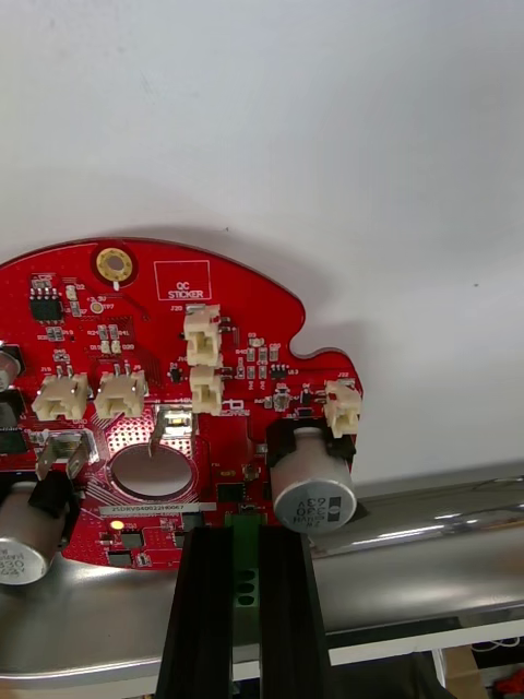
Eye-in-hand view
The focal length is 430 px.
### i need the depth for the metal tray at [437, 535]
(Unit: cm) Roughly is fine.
13 cm

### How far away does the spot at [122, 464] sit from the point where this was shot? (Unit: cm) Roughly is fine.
10 cm

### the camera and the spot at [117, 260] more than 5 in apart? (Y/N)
N

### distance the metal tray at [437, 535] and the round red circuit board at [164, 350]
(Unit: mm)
107 mm

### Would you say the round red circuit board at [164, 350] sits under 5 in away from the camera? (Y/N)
Y

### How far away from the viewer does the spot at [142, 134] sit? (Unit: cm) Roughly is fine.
7 cm

